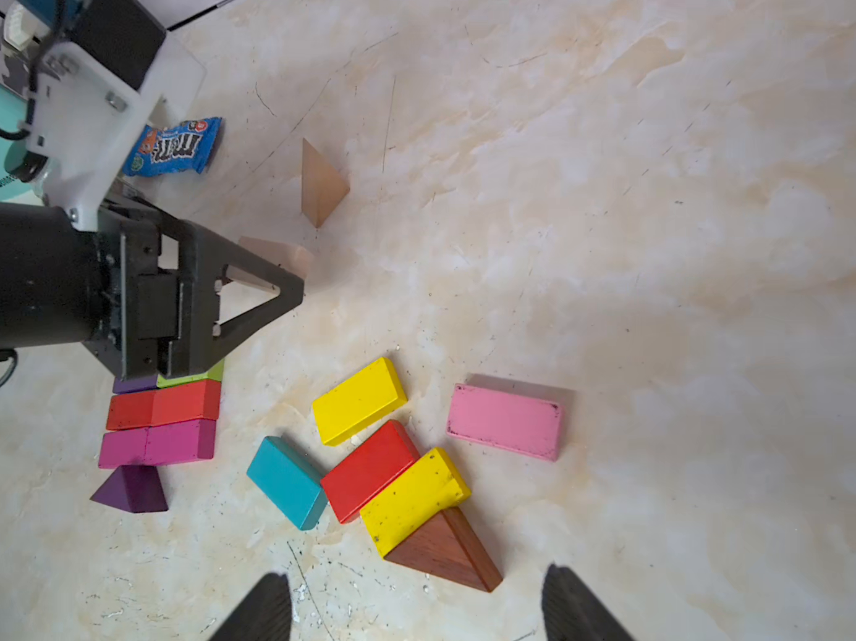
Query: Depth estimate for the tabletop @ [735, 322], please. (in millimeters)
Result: 212 millimeters
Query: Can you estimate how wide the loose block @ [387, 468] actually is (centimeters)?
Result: 2.9 centimeters
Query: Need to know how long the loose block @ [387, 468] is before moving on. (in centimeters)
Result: 6.4 centimeters
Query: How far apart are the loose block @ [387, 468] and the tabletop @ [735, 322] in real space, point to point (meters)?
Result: 0.201 meters
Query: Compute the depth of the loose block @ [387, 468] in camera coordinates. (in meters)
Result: 0.253 meters
